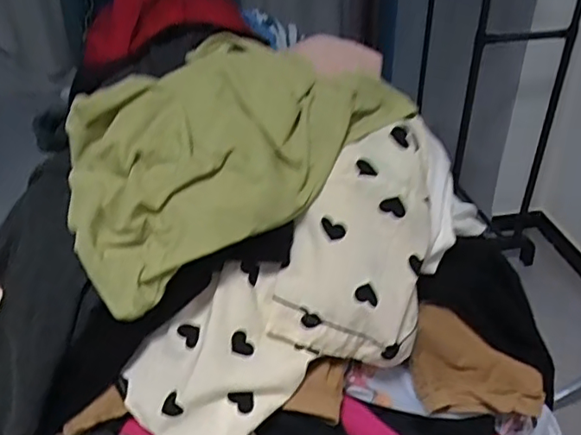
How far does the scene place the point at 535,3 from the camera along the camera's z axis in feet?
3.739

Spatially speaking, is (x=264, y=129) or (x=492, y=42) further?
(x=492, y=42)

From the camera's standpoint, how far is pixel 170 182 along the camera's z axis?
0.520 metres

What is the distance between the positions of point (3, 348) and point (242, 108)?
340 millimetres

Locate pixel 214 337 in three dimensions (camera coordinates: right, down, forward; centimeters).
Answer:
(-7.1, 11.3, 53.8)

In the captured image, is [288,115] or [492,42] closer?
[288,115]

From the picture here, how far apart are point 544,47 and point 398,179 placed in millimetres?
984

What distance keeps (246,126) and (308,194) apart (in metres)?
0.086

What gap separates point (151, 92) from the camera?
0.552 meters

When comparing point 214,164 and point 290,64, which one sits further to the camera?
point 290,64

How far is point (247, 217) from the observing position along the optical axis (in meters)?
0.524

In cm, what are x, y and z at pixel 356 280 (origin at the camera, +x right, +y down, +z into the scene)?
(6.4, 6.0, 54.4)

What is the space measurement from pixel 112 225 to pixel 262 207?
0.137 metres

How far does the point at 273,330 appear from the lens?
545mm

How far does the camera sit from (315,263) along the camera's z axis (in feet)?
1.784

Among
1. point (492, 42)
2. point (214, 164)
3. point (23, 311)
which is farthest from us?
point (492, 42)

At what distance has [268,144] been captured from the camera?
53.7 cm

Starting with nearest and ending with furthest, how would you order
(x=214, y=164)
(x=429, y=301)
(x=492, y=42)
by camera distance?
(x=214, y=164) < (x=429, y=301) < (x=492, y=42)

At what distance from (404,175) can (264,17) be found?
1.769 metres

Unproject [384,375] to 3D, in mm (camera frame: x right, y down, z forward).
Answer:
(101, 169, 606)

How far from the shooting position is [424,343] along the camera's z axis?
2.024ft

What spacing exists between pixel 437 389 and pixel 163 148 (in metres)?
0.386

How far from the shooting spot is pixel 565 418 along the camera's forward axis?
4.455ft
